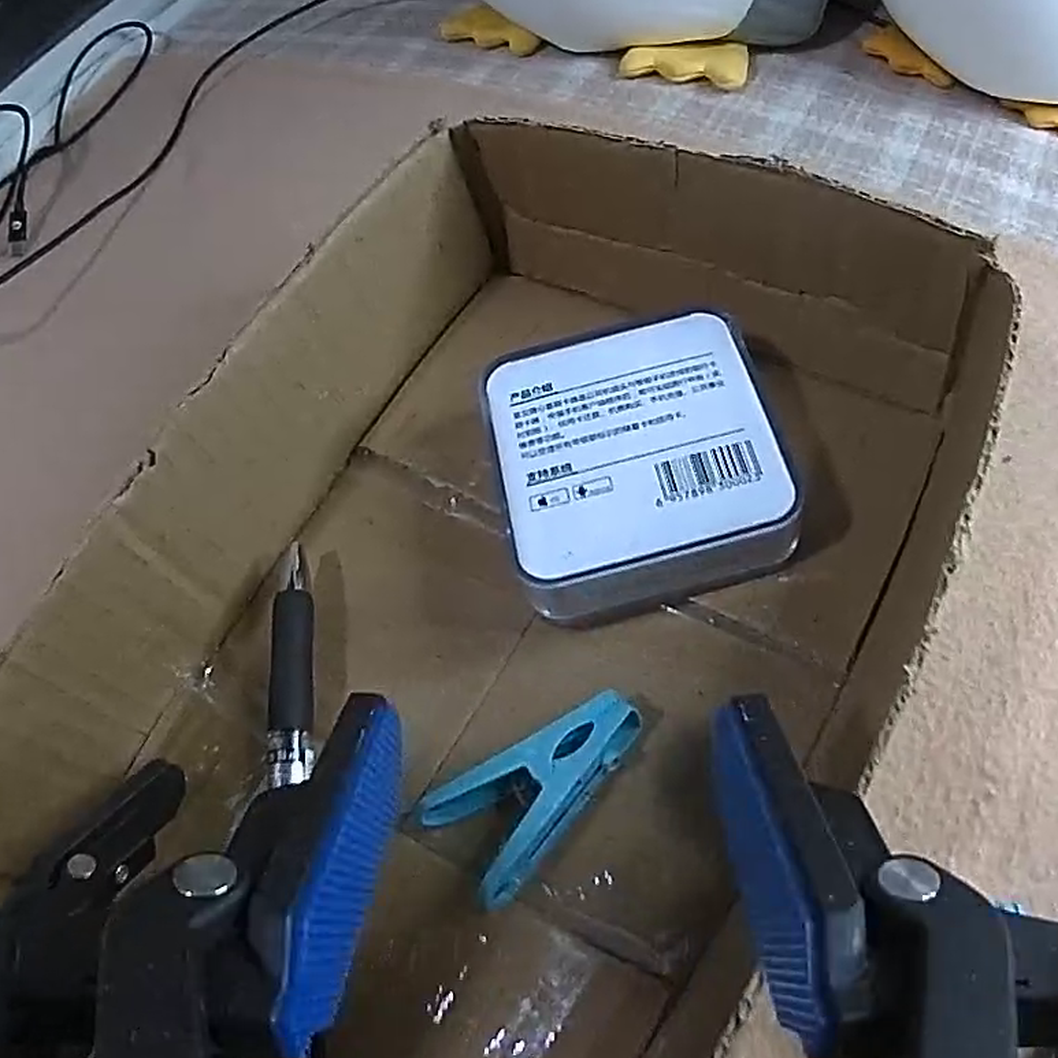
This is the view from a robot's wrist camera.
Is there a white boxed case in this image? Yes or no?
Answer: yes
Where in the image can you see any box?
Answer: [111, 561]
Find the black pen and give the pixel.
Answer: [290, 656]
